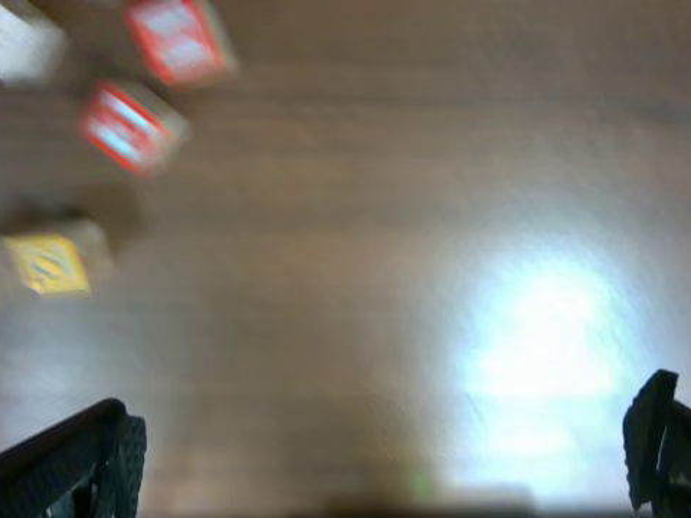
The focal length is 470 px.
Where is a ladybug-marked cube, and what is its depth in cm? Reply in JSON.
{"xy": [136, 128], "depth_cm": 22.4}
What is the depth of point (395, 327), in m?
0.307
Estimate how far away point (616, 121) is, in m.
0.259
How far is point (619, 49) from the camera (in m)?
0.245
